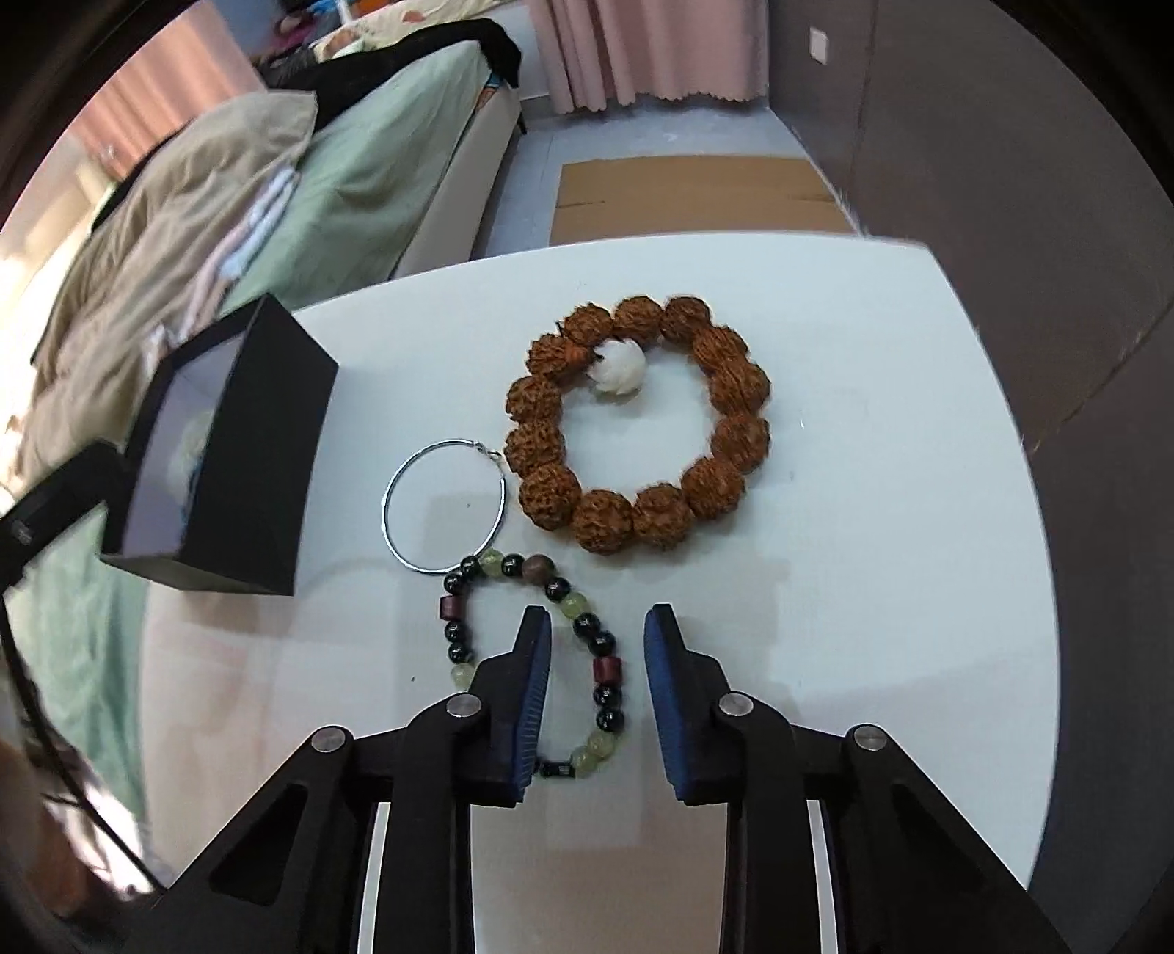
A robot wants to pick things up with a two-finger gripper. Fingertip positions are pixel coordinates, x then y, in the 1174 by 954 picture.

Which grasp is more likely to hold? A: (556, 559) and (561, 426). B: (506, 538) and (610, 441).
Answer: B

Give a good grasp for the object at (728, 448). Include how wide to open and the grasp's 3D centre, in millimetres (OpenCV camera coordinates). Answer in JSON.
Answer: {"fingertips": [[480, 454], [682, 411]], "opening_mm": 69, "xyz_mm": [-5, -24, 147]}

